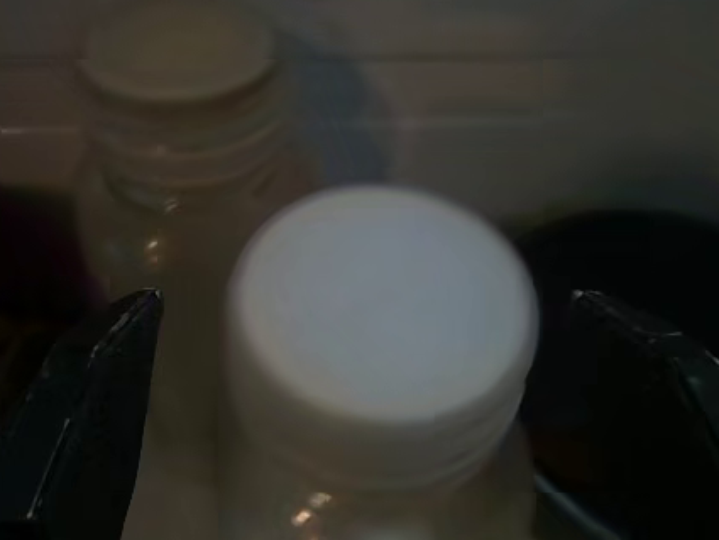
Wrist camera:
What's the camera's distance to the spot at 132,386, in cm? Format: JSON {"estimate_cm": 8.8}
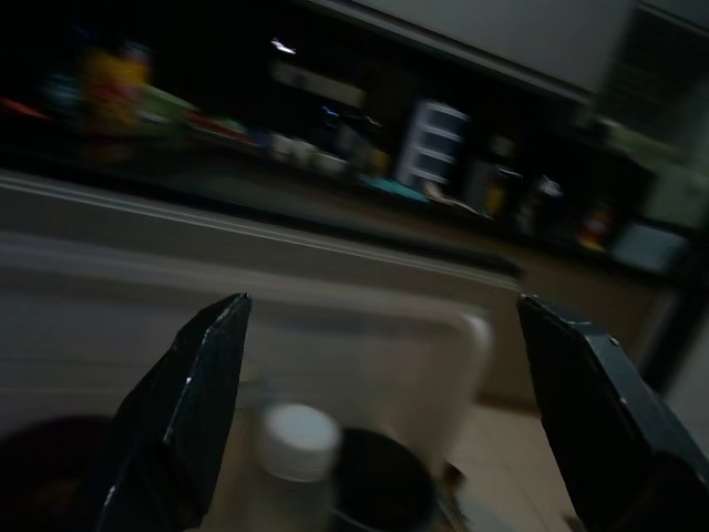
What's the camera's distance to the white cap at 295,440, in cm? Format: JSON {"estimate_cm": 19.6}
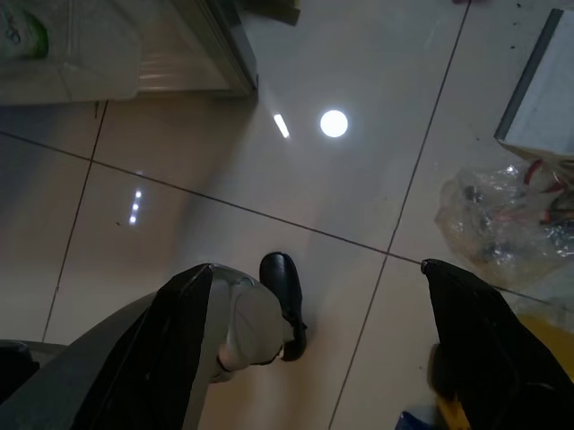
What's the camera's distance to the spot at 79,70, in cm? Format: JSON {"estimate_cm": 28.1}
